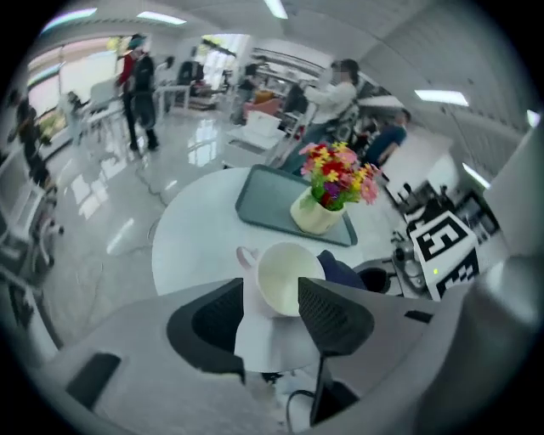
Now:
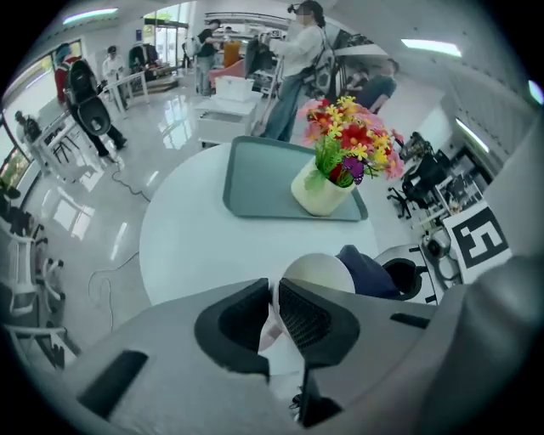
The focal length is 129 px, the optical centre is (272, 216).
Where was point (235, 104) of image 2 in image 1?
[260, 137]
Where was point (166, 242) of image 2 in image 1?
[183, 226]
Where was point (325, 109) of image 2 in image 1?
[320, 150]
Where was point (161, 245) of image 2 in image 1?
[178, 227]
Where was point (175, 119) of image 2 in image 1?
[204, 138]
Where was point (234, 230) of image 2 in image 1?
[238, 230]
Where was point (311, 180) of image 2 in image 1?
[304, 202]
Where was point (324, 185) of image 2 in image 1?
[314, 207]
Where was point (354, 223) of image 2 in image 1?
[344, 247]
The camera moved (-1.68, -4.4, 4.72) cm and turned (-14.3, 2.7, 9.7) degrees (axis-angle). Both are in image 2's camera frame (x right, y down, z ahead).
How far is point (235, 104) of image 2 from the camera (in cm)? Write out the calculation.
In image 1: (260, 137)
Lens distortion: too large to triangulate
Depth by eye ≈ 96.5 cm
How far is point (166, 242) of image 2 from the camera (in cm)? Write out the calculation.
In image 1: (183, 226)
Lens distortion: too large to triangulate
Depth by eye ≈ 15.7 cm
